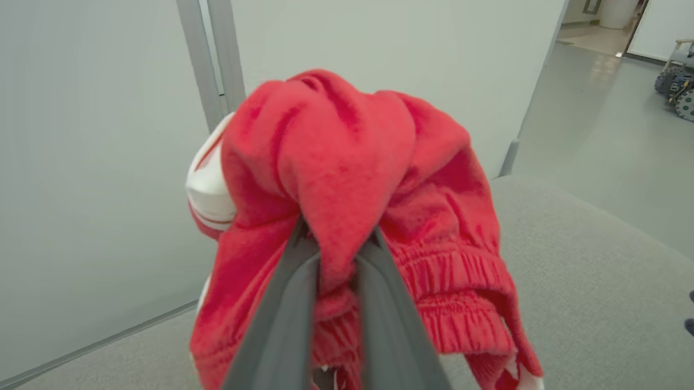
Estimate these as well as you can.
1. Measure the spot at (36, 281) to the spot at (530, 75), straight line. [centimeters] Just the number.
136.4
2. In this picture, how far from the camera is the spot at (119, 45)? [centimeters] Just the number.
42.6
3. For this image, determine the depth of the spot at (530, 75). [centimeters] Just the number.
99.9
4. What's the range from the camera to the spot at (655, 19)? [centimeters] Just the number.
290.3
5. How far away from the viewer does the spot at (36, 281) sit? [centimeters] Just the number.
53.0
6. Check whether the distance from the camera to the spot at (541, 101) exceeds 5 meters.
No
